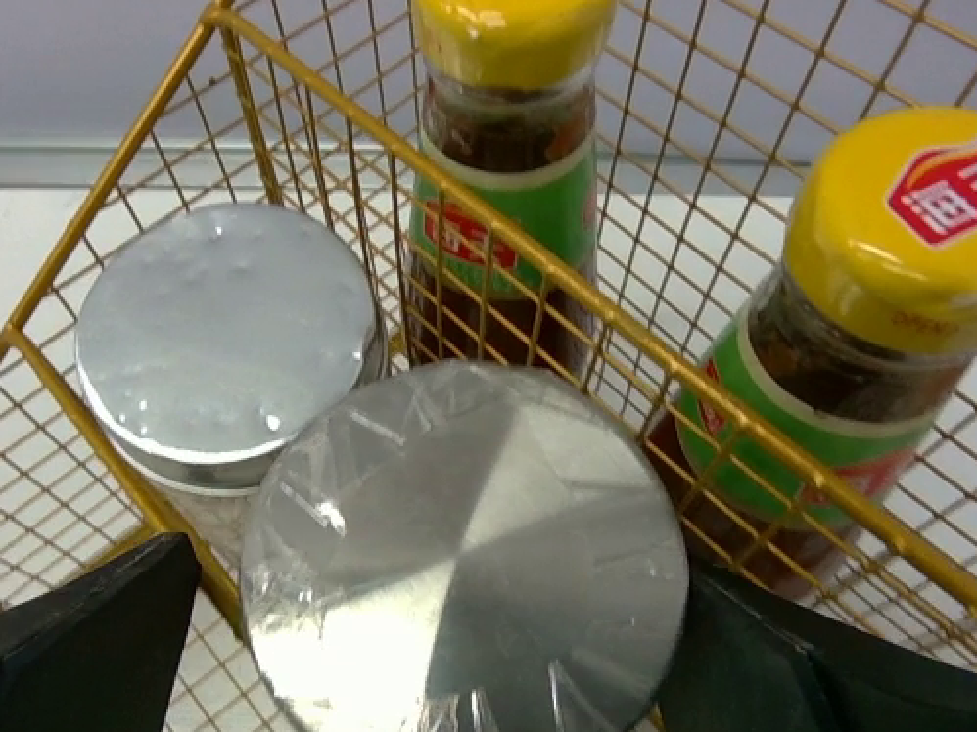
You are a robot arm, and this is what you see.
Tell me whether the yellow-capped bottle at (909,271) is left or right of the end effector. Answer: right
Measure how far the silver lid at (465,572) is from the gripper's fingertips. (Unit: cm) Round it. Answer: 4cm
